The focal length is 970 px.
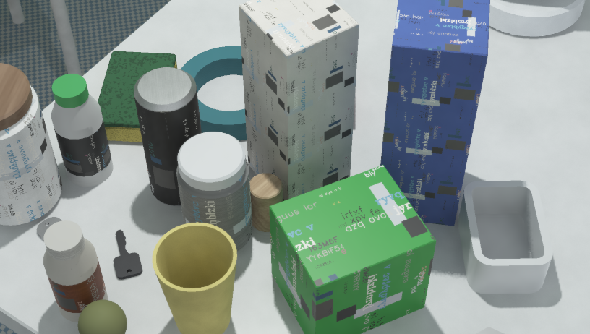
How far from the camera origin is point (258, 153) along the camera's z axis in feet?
2.96

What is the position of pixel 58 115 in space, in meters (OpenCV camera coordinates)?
(-0.210, -0.046, 0.862)

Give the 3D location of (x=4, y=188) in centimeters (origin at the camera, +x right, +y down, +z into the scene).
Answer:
(-25.2, 1.9, 84.6)

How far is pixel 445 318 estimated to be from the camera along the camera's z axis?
827mm

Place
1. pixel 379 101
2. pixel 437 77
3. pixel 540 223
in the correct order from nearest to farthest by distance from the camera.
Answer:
1. pixel 437 77
2. pixel 540 223
3. pixel 379 101

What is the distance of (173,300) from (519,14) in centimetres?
50.7

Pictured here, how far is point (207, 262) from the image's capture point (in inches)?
31.82

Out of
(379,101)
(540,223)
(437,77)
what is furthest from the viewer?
(379,101)

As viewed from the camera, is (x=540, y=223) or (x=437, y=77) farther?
(x=540, y=223)

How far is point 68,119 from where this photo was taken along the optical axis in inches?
33.82

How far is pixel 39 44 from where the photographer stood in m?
2.35

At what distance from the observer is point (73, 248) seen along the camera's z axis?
2.496 ft

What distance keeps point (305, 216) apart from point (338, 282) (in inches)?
2.56

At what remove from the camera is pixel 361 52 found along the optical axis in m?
1.04

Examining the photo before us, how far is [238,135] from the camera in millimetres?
955

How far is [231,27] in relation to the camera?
1.07m

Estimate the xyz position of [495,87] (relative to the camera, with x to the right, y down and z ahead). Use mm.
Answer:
(208, -83, 1008)

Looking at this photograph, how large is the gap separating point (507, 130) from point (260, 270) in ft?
0.97

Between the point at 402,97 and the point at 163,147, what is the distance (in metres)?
0.21

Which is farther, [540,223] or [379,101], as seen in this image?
[379,101]

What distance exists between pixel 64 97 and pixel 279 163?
195 millimetres

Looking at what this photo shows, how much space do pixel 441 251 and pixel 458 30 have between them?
0.720 feet
